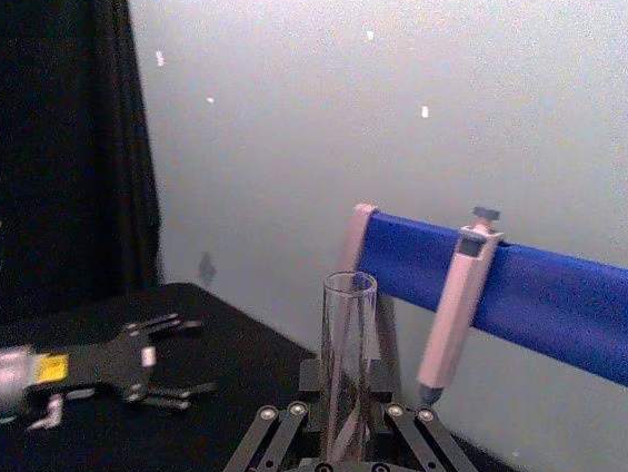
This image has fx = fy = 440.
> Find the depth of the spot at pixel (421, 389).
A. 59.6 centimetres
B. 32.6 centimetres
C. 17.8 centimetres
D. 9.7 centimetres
B.
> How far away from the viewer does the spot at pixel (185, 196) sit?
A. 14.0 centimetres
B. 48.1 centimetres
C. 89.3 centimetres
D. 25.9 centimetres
C.
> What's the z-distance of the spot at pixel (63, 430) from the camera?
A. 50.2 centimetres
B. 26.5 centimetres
A.
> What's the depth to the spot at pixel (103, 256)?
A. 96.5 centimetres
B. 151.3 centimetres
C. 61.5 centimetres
A.
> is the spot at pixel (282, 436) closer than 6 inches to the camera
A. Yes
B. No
A.
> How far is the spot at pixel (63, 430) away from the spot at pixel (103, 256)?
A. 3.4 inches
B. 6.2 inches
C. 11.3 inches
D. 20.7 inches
D.
